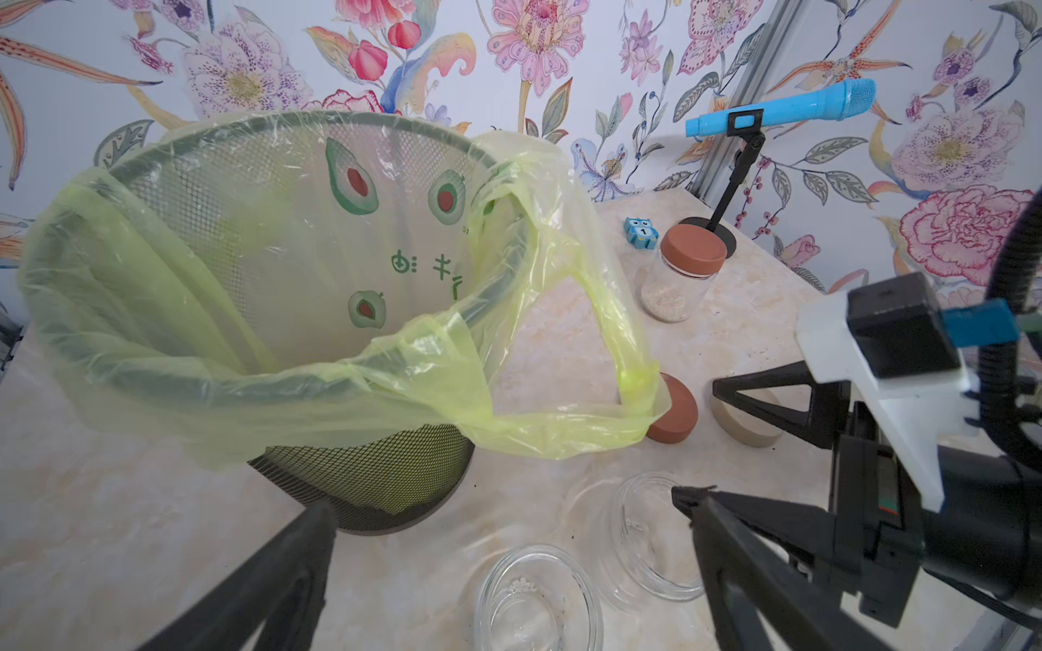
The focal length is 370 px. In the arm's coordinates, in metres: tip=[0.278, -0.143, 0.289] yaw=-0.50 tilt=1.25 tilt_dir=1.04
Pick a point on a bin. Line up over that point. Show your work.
Bin: pixel (372, 479)
Spot straight below the gripper: (480, 643)
Offset right in the picture ≈ -0.084 m
Offset up in the picture ≈ 0.072 m
Picture right, in the arm's axes = (cos(yaw), sin(yaw)) = (cos(-0.50), sin(-0.50)) = (0.878, -0.479)
Picture up, in the arm's axes = (-sin(yaw), cos(yaw)) = (0.479, 0.878)
Move = offset right × picture right + offset up × picture up = -0.084 × (0.878, -0.479) + 0.072 × (0.479, 0.878) = (-0.039, 0.103) m
New position = tip + move = (0.278, -0.143) + (-0.039, 0.103) = (0.239, -0.040) m
Distance to move = √((-0.039)² + 0.103²) = 0.110 m
Lined up already (within 0.02 m)? 0.110 ≥ 0.02, so no
